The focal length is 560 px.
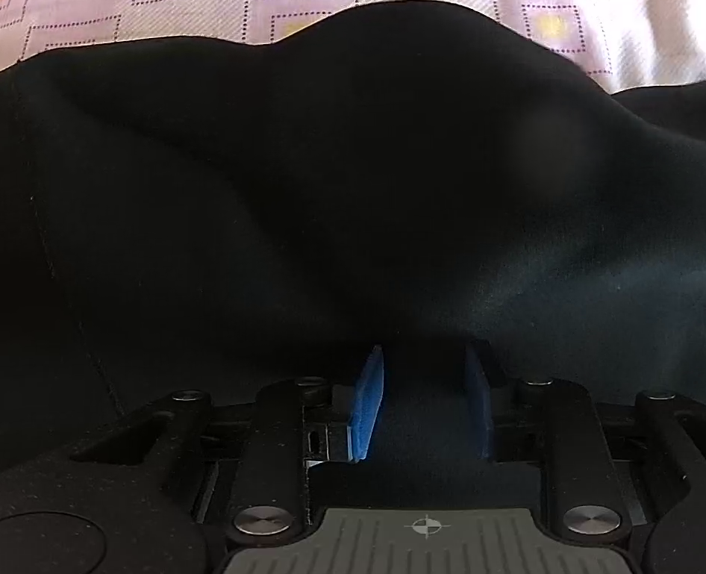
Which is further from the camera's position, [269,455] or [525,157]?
[525,157]

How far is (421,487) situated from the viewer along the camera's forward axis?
13.6cm

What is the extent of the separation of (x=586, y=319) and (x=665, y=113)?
6.8 centimetres

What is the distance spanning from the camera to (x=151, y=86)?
13.4 centimetres

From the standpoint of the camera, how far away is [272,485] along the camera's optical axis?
0.07 metres

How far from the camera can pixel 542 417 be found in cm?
8.8

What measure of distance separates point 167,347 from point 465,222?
7.9 centimetres

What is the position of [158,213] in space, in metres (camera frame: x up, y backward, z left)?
(0.017, -0.133, 0.049)

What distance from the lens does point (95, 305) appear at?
0.13 metres

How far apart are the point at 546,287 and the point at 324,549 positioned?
8.7 centimetres

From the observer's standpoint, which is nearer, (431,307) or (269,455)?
(269,455)

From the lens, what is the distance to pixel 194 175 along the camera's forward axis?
134 millimetres

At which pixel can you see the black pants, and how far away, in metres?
(355, 208), 0.127 metres

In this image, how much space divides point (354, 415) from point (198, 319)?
0.05 m

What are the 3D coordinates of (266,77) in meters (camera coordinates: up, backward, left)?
(0.052, -0.132, 0.023)

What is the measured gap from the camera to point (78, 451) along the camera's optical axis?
0.253 ft

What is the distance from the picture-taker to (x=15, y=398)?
0.429 feet

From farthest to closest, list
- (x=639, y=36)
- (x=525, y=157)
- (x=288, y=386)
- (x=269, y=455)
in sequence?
(x=639, y=36) → (x=525, y=157) → (x=288, y=386) → (x=269, y=455)
